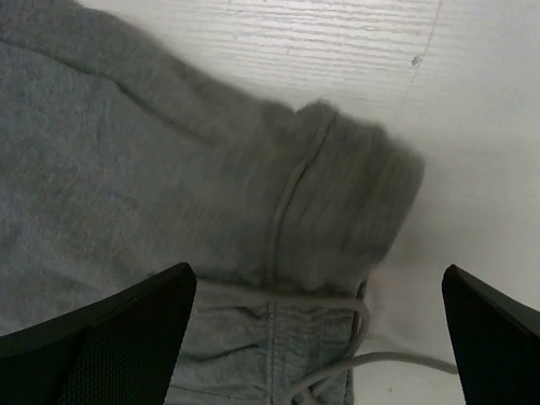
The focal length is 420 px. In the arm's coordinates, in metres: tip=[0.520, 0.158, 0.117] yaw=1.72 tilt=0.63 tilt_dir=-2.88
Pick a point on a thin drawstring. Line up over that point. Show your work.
Thin drawstring: pixel (308, 387)
Where the gripper would land: (336, 211)
Error right in the picture: about -0.017 m
Error up in the picture: about -0.122 m
Picture right, in the arm's axes = (cos(yaw), sin(yaw)) = (cos(1.72), sin(1.72)) = (-0.149, 0.989)
Picture up, in the arm's axes = (-sin(yaw), cos(yaw)) = (-0.989, -0.149)
Move = error right * picture right + error up * picture up = -0.017 * (-0.149, 0.989) + (-0.122) * (-0.989, -0.149) = (0.123, 0.001) m
Target = tip + move = (0.520, 0.158) + (0.123, 0.001) = (0.643, 0.159) m
Length of the move = sqrt(0.123^2 + 0.001^2) = 0.123 m
Lined up to begin with (within 0.02 m)? 0.123 >= 0.02, so no
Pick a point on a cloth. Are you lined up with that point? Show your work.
Cloth: pixel (134, 166)
Where the gripper would land: (336, 211)
Error right in the picture: about -0.119 m
Error up in the picture: about 0.024 m
Picture right, in the arm's axes = (cos(yaw), sin(yaw)) = (cos(1.72), sin(1.72)) = (-0.149, 0.989)
Picture up, in the arm's axes = (-sin(yaw), cos(yaw)) = (-0.989, -0.149)
Move = error right * picture right + error up * picture up = -0.119 * (-0.149, 0.989) + 0.024 * (-0.989, -0.149) = (-0.006, -0.121) m
Target = tip + move = (0.520, 0.158) + (-0.006, -0.121) = (0.514, 0.037) m
Length of the move = sqrt((-0.006)^2 + (-0.121)^2) = 0.121 m
Lined up (within 0.02 m)? 0.121 >= 0.02, so no
